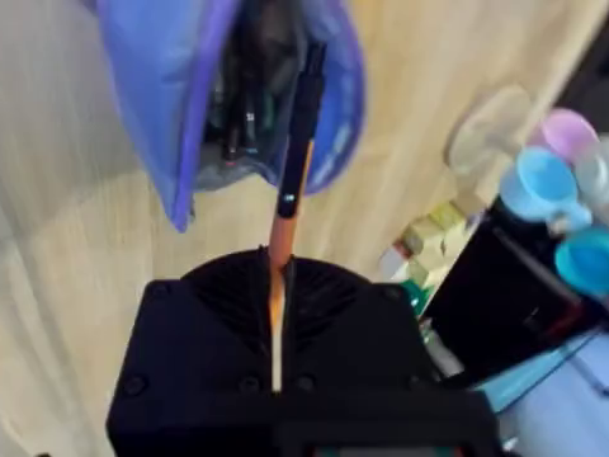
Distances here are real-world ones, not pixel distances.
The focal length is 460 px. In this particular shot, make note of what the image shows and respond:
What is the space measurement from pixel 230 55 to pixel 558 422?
2262mm

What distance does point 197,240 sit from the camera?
0.380 m

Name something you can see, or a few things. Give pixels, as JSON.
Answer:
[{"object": "orange pen", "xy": [283, 217]}]

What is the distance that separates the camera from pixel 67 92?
242 millimetres

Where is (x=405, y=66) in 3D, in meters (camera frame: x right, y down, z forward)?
(0.078, -0.127, 0.367)

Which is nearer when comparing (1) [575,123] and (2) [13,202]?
(2) [13,202]

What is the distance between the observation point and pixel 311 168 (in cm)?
24.8

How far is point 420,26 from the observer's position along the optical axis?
34.7 centimetres

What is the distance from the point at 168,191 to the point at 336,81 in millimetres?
96

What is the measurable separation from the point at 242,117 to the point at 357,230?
25.8 cm

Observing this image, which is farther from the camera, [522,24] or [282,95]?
[522,24]

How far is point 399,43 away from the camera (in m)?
0.347

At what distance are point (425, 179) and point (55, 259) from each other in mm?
364

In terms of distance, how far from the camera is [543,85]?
1.631 feet

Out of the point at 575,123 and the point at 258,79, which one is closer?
the point at 258,79

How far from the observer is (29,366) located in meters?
0.384

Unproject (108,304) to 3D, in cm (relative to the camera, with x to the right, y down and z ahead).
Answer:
(-16.4, 6.3, 37.8)

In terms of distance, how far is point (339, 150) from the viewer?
0.772 ft
